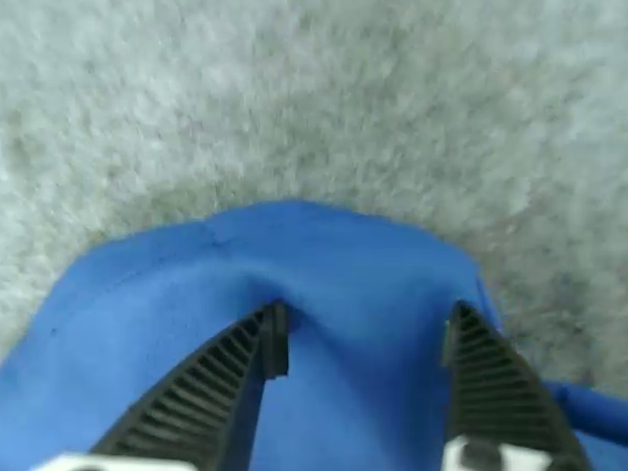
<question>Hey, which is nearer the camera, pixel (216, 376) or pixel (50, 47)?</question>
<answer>pixel (216, 376)</answer>
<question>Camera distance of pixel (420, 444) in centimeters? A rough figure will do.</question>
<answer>15 cm</answer>
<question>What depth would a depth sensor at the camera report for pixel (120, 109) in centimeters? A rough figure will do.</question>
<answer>17 cm</answer>
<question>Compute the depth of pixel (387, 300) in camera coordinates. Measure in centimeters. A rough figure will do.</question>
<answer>14 cm</answer>
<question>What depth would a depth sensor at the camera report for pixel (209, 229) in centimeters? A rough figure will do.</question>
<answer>16 cm</answer>
